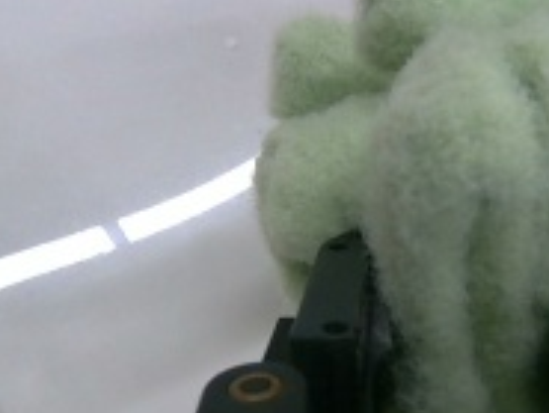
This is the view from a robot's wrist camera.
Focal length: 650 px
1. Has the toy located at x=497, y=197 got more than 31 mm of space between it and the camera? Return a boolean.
true
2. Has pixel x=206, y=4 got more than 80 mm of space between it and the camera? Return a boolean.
true
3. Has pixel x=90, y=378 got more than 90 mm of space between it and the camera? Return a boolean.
true
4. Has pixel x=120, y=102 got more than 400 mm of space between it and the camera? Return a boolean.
false
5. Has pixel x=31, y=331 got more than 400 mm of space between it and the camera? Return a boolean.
false
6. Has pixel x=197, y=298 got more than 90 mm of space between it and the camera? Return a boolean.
true
